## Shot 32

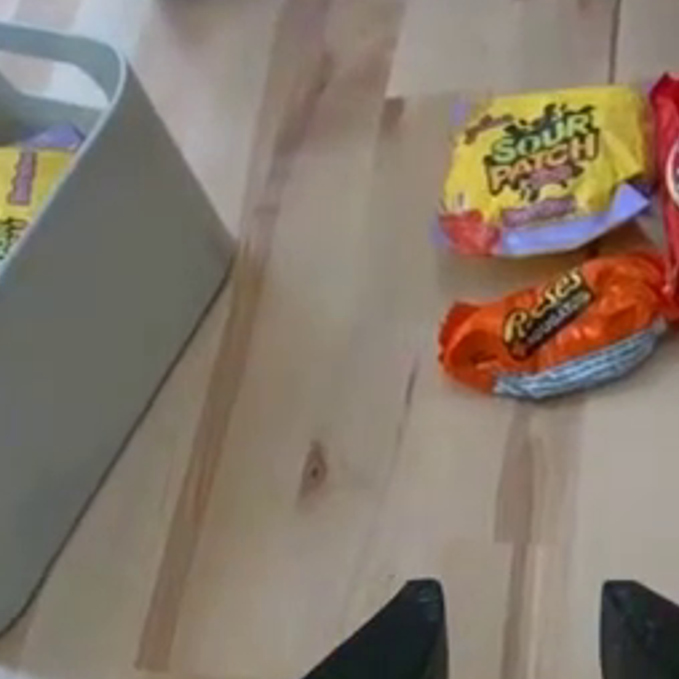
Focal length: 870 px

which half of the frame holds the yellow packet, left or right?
right
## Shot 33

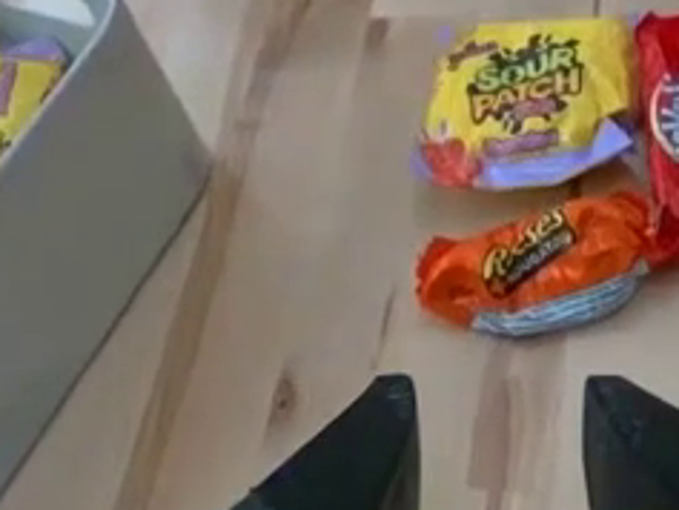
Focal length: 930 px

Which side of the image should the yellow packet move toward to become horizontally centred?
left
